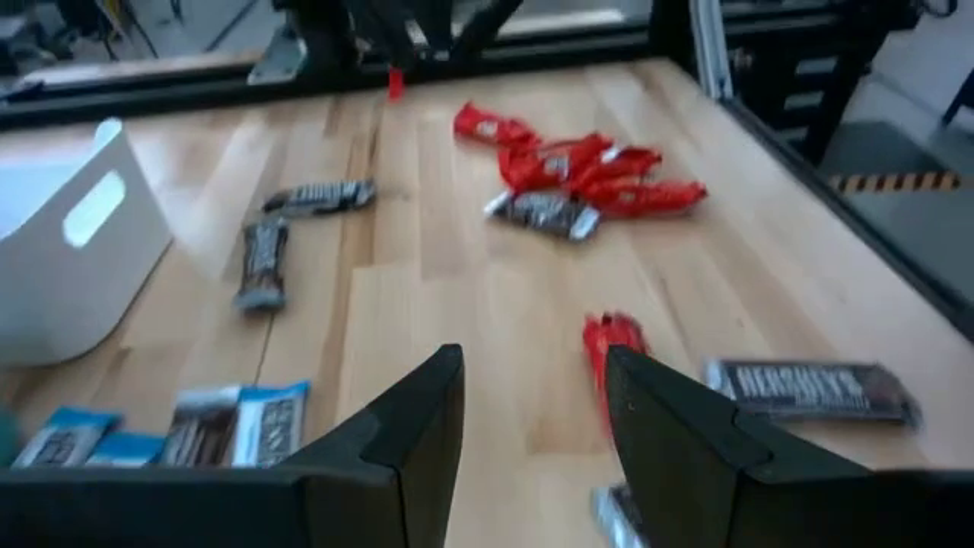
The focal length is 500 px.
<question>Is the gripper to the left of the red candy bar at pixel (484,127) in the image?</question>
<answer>No.</answer>
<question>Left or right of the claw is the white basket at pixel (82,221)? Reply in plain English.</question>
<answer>With respect to the fingers, the white basket at pixel (82,221) is located on the left.</answer>
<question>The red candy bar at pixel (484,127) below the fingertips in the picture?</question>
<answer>No.</answer>
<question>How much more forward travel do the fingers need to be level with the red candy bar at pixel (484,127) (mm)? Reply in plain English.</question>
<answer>Along the gripper's pointing direction, the red candy bar at pixel (484,127) lies ahead of the fingertips by 333 millimeters.</answer>
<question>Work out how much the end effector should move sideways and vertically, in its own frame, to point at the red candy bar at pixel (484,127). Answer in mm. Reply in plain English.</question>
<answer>The in-plane displacement from the gripper axis to the red candy bar at pixel (484,127) amounts to 17 millimeters to the left and 34 millimeters up.</answer>
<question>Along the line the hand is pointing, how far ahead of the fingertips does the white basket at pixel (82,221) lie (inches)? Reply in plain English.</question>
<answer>The remaining forward travel before the fingers are even with the white basket at pixel (82,221) is 6.6 inches.</answer>
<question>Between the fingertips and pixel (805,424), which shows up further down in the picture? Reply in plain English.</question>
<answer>In the picture, pixel (805,424) appears further down.</answer>
